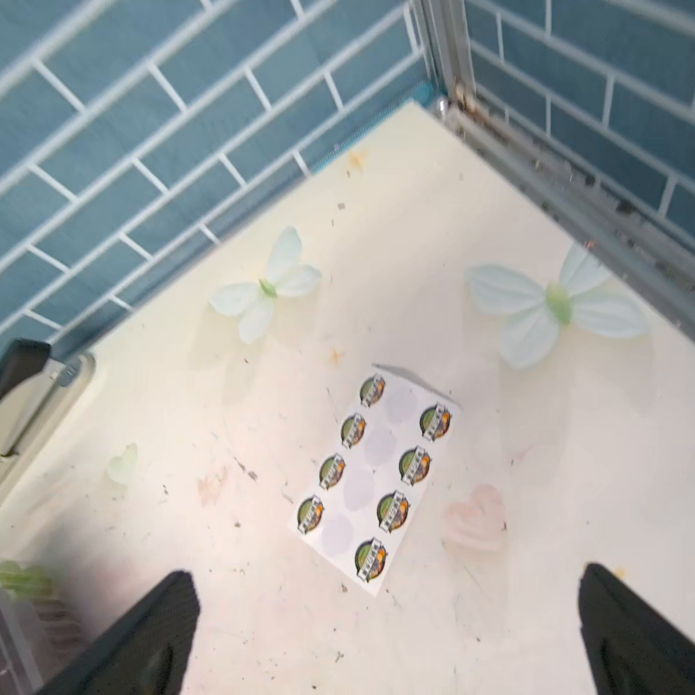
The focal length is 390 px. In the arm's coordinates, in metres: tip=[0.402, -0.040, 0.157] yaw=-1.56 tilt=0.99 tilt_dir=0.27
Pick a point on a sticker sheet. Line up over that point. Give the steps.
Sticker sheet: at (361, 500)
Spot straight below the gripper: (475, 581)
Offset right in the image ≈ -0.070 m
Offset up in the image ≈ 0.043 m
Image right, in the arm's axes = (cos(yaw), sin(yaw)) = (cos(-1.56), sin(-1.56)) = (0.011, -1.000)
Image up, in the arm's axes = (-sin(yaw), cos(yaw)) = (1.000, 0.011)
Move = offset right × image right + offset up × image up = -0.070 × (0.011, -1.000) + 0.043 × (1.000, 0.011) = (0.042, 0.070) m
Goal = tip + move = (0.402, -0.040) + (0.042, 0.070) = (0.444, 0.030) m
Length of the move = √(0.042² + 0.070²) = 0.082 m
Already lined up (within 0.02 m)? 0.082 ≥ 0.02, so no
